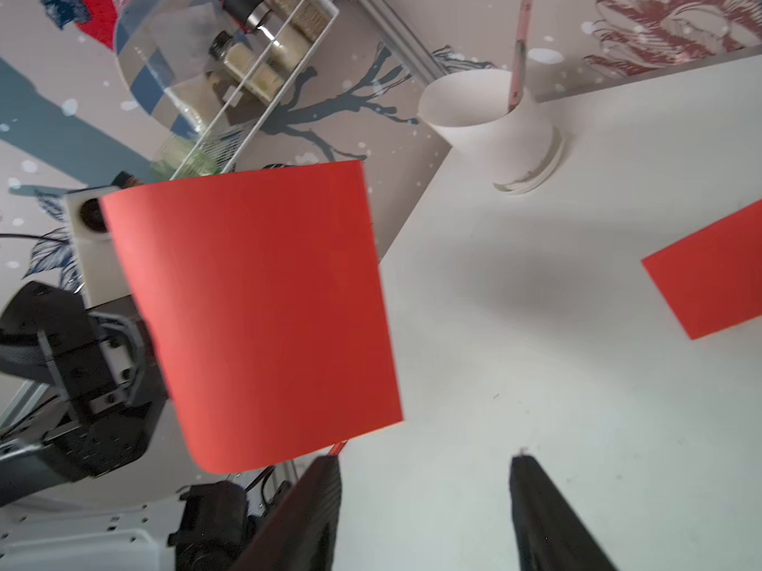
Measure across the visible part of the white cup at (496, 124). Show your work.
True span ≈ 19.8 cm
Opposite edges: (444, 76), (550, 173)
Span in pixels = √((550 - 444)² + (173 - 76)²) = 144 px
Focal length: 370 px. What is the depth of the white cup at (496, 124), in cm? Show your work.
Depth = focal length · true span / span in pixels = 370 · 19.8 / 144 = 50.9 cm
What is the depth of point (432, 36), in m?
0.752
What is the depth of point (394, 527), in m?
0.411
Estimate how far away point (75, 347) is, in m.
0.230
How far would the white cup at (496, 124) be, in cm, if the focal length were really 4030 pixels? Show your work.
Depth = focal length · true span / span in pixels = 4030 · 19.8 / 144 = 554.1 cm
